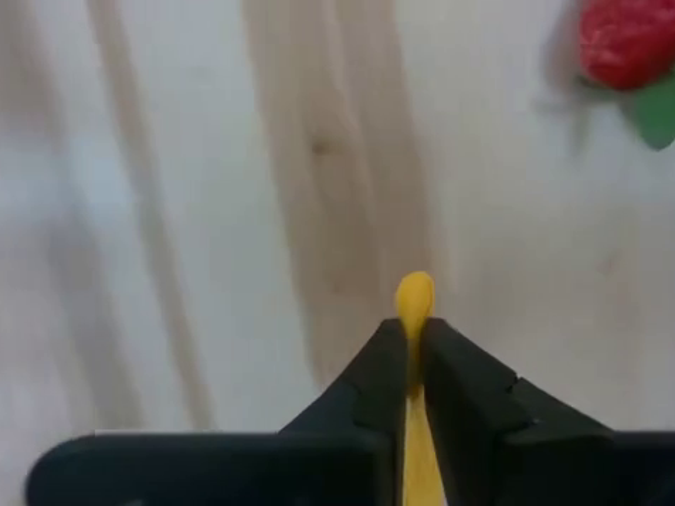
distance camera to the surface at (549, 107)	0.109 meters
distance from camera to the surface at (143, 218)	0.140 meters
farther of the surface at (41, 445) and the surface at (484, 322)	the surface at (41, 445)
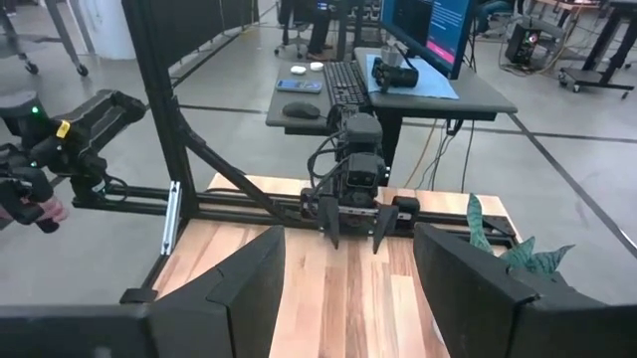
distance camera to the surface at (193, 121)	3.042 meters
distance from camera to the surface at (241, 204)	0.780 meters
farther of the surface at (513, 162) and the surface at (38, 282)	the surface at (513, 162)
